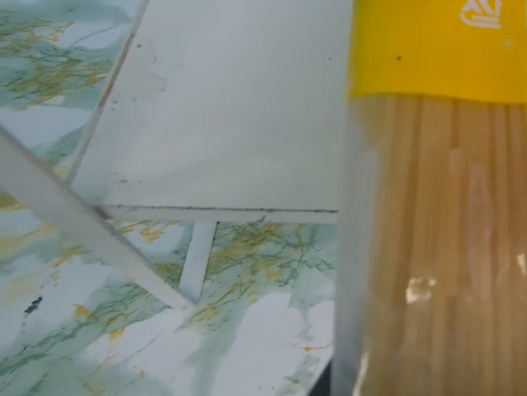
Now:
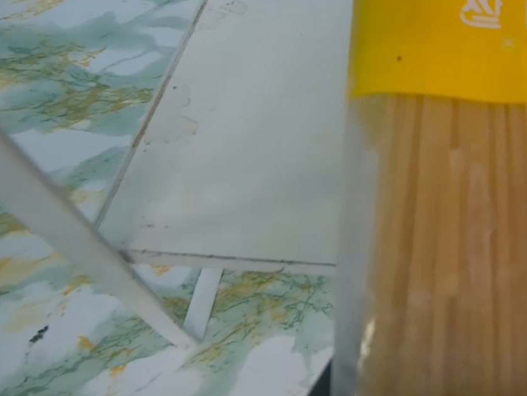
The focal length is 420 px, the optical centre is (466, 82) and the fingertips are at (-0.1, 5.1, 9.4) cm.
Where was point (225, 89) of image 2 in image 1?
[192, 46]
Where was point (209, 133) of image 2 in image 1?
[178, 89]
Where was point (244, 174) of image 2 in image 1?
[218, 128]
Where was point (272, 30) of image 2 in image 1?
out of view
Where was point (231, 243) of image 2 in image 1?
[207, 192]
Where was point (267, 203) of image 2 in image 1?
[243, 156]
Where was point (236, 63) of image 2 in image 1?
[202, 20]
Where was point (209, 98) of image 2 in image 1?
[176, 55]
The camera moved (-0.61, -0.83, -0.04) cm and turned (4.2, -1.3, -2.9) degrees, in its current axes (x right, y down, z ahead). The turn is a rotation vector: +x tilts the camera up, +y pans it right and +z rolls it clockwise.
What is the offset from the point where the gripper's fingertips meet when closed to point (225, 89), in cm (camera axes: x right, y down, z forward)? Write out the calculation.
Same point in image 1: (192, 46)
Lens distortion: small, but non-square pixels can throw off triangulation
Depth by eye: about 15.4 cm
Right of the camera = (x - centre x) * depth / focal length = (225 - 466) * 15.4 / 420 = -8.8 cm
Down from the camera = (y - centre y) * depth / focal length = (89 - 82) * 15.4 / 420 = 0.3 cm
Offset = (right, down, depth) - fingertips = (-8.8, 0.3, 15.4) - (-0.1, 5.1, 9.4) = (-8.7, -4.8, 6.0) cm
Would the fingertips close on that exact spot? no
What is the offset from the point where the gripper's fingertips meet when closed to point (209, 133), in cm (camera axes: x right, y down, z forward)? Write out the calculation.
Same point in image 1: (178, 89)
Lens distortion: small, but non-square pixels can throw off triangulation
Depth by eye: about 14.3 cm
Right of the camera = (x - centre x) * depth / focal length = (209 - 466) * 14.3 / 420 = -8.8 cm
Down from the camera = (y - centre y) * depth / focal length = (133 - 82) * 14.3 / 420 = 1.7 cm
Offset = (right, down, depth) - fingertips = (-8.8, 1.7, 14.3) - (-0.1, 5.1, 9.4) = (-8.7, -3.4, 4.9) cm
Would the fingertips close on that exact spot? no
